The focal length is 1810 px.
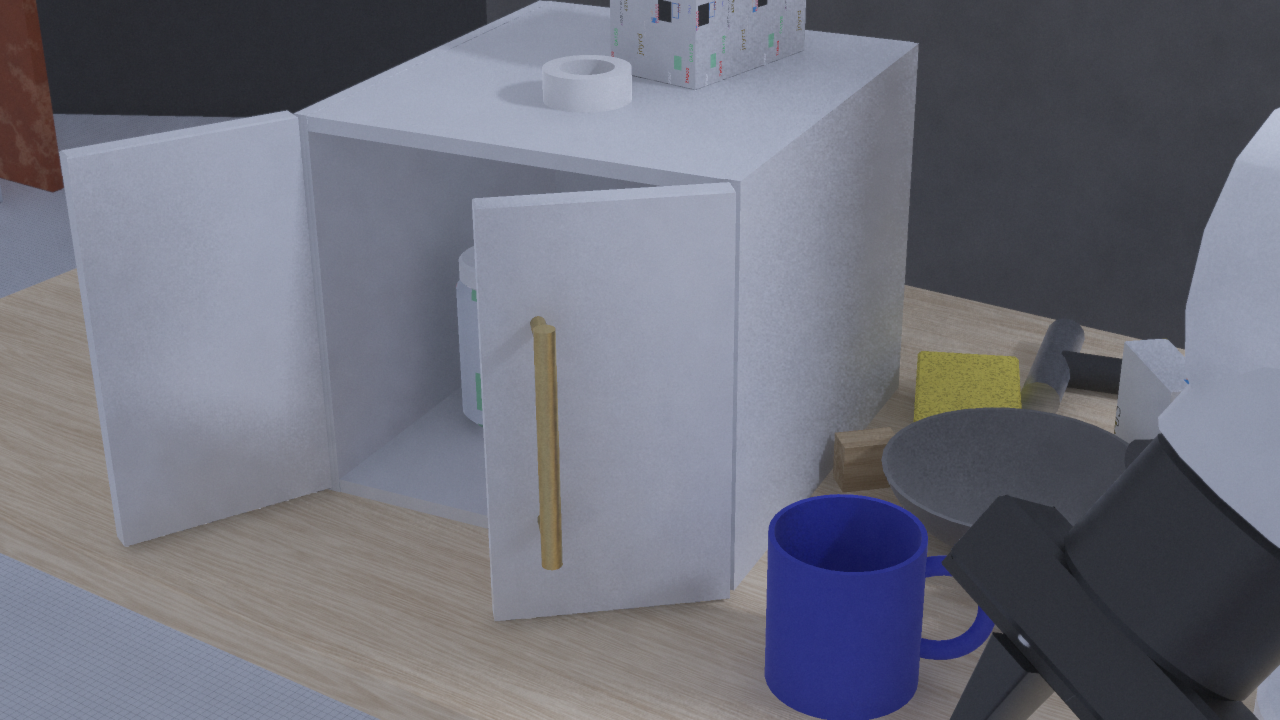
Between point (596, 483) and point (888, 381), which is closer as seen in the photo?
point (596, 483)

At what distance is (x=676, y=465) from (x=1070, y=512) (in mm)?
266

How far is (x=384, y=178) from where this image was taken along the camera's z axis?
3.575 feet

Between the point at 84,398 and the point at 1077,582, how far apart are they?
888 mm

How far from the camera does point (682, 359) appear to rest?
92.4 cm

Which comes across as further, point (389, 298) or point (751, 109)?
point (389, 298)

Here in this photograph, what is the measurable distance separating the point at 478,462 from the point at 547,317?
243 mm

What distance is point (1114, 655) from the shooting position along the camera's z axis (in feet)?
1.588

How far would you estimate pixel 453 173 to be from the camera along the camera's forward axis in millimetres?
1162

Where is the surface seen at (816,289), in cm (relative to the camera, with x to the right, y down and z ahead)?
(10.2, -4.1, 103.8)

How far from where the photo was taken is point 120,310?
992 mm

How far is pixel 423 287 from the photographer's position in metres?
1.154

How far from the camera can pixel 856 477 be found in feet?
3.608

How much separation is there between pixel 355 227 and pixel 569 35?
20.0 centimetres

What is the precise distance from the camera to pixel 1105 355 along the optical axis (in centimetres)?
127.9

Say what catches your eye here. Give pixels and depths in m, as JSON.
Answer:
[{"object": "block", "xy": [860, 459], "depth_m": 1.095}, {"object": "bowl", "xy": [998, 463], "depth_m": 1.102}]

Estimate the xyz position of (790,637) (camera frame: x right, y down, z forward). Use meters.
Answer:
(0.074, 0.136, 0.888)

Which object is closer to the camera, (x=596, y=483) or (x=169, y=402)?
(x=596, y=483)
